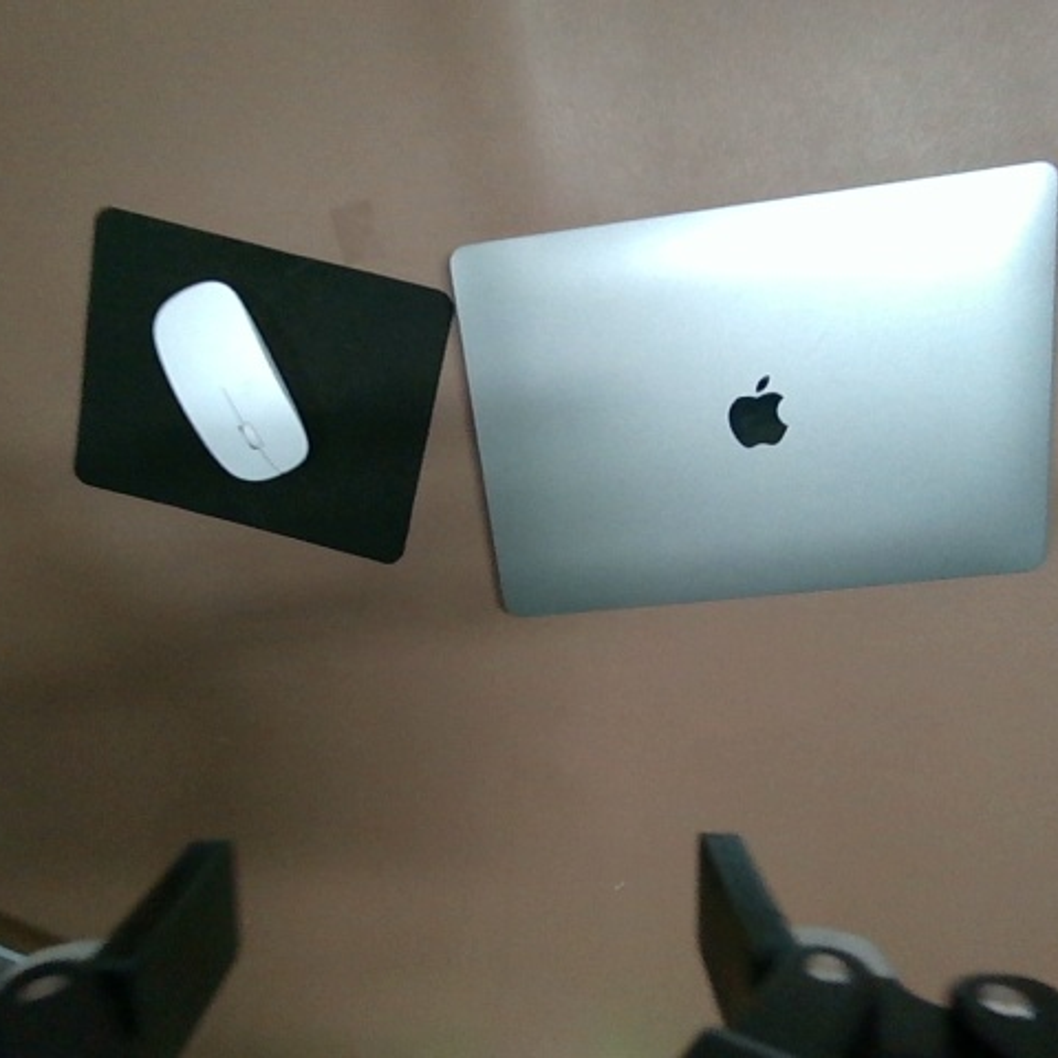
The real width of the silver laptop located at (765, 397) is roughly 20.9 cm.
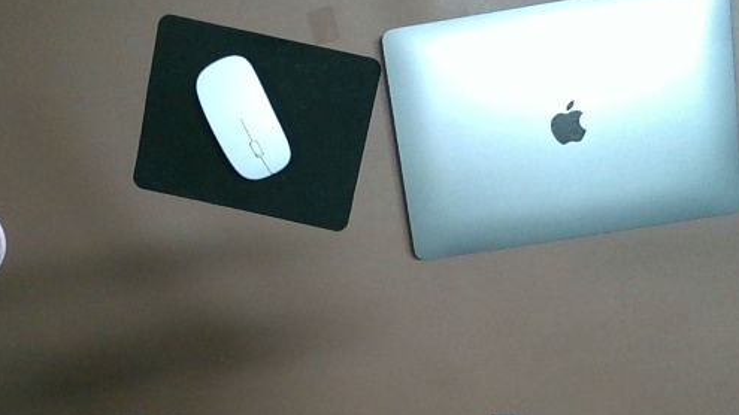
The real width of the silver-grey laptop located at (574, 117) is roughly 20.8 cm.
